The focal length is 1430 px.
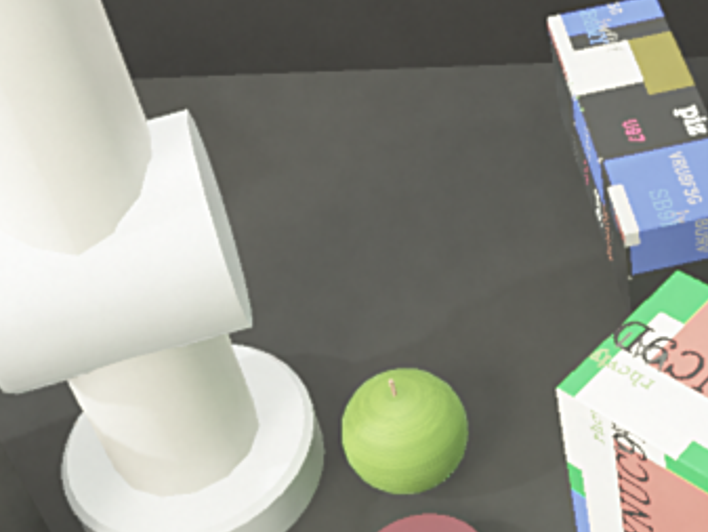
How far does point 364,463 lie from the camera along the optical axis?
2.351 feet

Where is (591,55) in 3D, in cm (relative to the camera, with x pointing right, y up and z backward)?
(14.3, 12.7, -85.7)

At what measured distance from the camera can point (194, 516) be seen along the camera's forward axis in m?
0.72

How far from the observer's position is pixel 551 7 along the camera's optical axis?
51.06 inches

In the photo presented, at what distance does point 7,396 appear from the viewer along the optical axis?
0.85 m

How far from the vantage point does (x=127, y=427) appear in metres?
0.69

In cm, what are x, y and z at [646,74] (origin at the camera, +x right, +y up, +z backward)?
(17.2, 11.3, -83.4)

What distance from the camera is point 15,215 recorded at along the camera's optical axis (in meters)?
0.60

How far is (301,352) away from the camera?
2.733ft

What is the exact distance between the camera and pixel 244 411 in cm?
73.3

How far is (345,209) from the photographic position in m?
0.91

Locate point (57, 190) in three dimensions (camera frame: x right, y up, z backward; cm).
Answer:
(-12.0, 3.1, -59.4)
